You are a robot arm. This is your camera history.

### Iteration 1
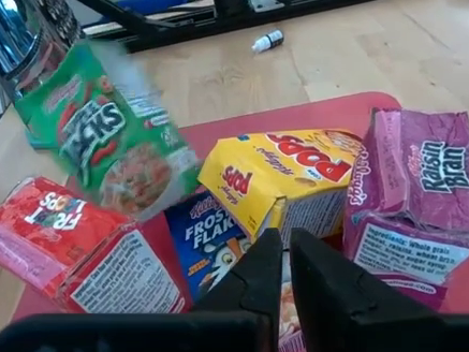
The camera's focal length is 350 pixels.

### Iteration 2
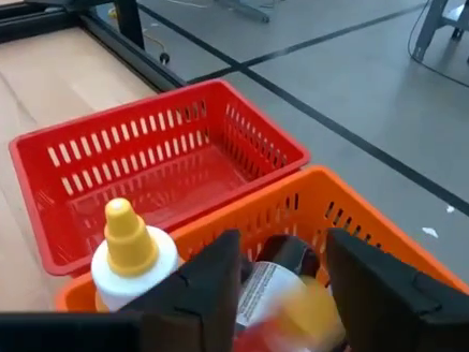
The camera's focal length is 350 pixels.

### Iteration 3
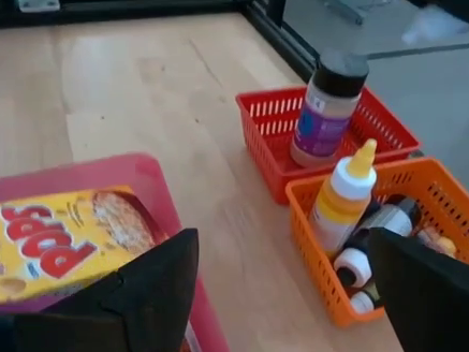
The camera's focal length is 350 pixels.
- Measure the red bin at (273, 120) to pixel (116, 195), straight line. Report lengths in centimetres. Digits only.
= 18.7
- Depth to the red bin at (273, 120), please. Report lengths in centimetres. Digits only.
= 37.0
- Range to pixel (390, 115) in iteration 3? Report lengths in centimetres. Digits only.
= 34.9
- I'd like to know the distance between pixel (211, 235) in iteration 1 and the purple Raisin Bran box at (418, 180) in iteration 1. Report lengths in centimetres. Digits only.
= 13.8
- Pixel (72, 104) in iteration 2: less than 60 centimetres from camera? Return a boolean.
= True
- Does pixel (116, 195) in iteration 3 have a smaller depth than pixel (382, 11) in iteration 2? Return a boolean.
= True
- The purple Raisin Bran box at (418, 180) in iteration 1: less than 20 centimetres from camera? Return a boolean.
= True
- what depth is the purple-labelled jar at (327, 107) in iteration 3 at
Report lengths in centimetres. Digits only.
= 29.8
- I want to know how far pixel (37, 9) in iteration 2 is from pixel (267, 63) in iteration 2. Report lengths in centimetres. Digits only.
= 180.8
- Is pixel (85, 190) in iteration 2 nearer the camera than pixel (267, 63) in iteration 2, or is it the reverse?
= pixel (85, 190) in iteration 2
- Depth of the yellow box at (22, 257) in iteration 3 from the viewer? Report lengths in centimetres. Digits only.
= 18.7
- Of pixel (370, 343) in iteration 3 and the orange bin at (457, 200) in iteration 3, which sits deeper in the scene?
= orange bin at (457, 200) in iteration 3
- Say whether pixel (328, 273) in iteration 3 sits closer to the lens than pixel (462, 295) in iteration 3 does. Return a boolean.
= False
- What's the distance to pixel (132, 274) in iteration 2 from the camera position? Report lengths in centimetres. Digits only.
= 10.4
